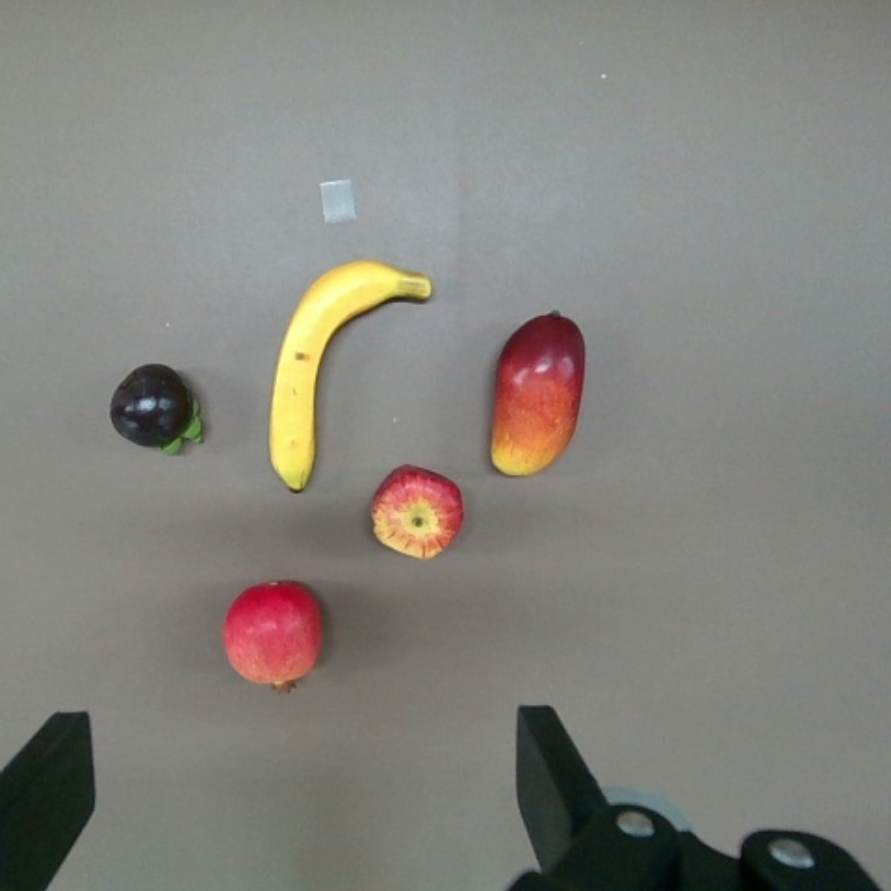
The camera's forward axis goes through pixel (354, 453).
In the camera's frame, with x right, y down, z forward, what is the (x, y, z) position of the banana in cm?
(-0.2, -12.0, 52.4)
